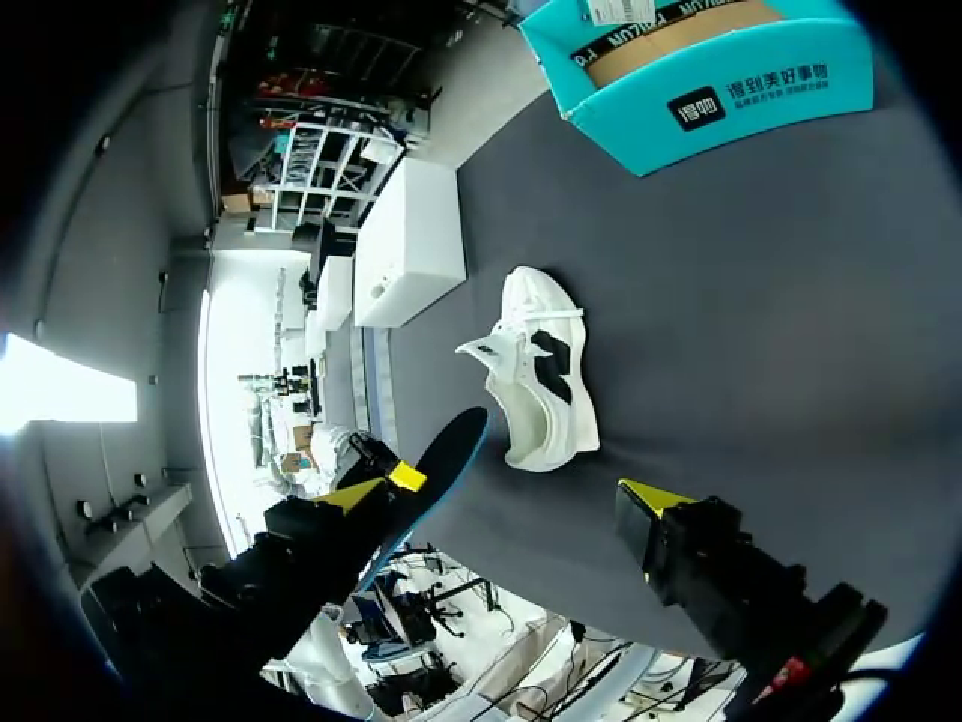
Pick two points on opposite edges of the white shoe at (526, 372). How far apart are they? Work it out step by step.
Real size ≈ 14.0 cm
Opposite edges: (487, 390), (583, 347)
Size in the image = √((583 - 487)² + (390 - 347)²) = 105 px
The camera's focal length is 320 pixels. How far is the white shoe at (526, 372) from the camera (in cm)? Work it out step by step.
Distance = focal length · real size / size in the image = 320 · 14.0 / 105 = 42.7 cm
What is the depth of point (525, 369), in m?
0.372
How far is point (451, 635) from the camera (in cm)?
249.4
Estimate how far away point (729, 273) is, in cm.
26.3
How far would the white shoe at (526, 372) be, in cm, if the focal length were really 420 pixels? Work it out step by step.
Distance = focal length · real size / size in the image = 420 · 14.0 / 105 = 56.0 cm
